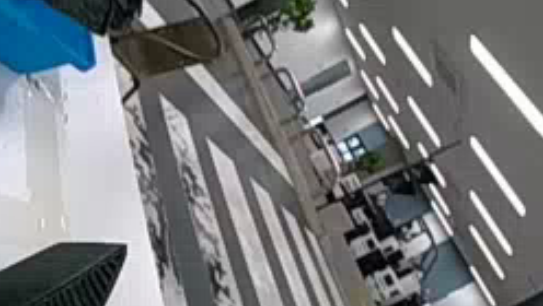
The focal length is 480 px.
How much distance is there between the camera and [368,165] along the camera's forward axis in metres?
8.466

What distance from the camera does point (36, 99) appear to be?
21.61 inches

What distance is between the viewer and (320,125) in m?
8.339

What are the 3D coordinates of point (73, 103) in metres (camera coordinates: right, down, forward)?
(-0.254, -0.065, 0.621)

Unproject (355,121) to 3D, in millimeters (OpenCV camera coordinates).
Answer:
(1498, -570, 8334)

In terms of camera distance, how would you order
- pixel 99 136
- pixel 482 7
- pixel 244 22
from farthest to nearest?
pixel 244 22
pixel 482 7
pixel 99 136

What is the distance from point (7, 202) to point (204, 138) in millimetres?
3555

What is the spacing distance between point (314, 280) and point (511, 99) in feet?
9.125

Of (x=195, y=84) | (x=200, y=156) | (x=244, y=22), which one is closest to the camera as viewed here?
(x=200, y=156)

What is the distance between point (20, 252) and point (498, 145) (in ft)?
19.809

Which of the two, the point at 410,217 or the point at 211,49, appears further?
the point at 410,217

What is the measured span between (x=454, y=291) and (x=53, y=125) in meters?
10.663

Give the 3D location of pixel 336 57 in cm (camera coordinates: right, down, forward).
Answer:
(109.5, -161.0, 787.0)

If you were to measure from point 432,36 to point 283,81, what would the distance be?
9.315ft

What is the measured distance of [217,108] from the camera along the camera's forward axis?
501.6 centimetres

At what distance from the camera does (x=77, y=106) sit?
0.632 m

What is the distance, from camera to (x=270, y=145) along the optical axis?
6952 mm

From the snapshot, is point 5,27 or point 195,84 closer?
point 5,27

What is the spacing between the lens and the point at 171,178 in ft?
9.640

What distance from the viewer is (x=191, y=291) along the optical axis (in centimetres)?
246.7

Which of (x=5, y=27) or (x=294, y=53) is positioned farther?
(x=294, y=53)

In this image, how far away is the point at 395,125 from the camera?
8160 mm

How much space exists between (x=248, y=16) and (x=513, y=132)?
174.62 inches
